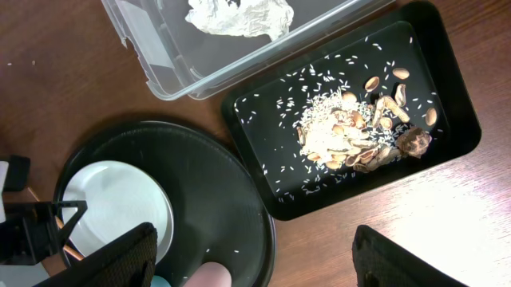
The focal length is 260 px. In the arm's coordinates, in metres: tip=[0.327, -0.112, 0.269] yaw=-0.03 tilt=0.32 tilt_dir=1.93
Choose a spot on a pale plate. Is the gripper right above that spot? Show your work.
Pale plate: pixel (124, 196)
Going straight down, the gripper lands at: (278, 142)
Error right in the picture ≈ -0.241 m
Error up in the picture ≈ -0.093 m
Picture right, in the arm's axes = (cos(yaw), sin(yaw)) = (cos(-0.03), sin(-0.03)) = (1.000, -0.030)
Picture up, in the arm's axes = (-sin(yaw), cos(yaw)) = (0.030, 1.000)
Move = error right × picture right + error up × picture up = -0.241 × (1.000, -0.030) + (-0.093) × (0.030, 1.000) = (-0.244, -0.086) m
Goal = tip + move = (0.327, -0.112) + (-0.244, -0.086) = (0.083, -0.198) m
Length of the move = √((-0.244)² + (-0.086)²) = 0.259 m
Lined up (within 0.02 m)? 0.259 ≥ 0.02, so no
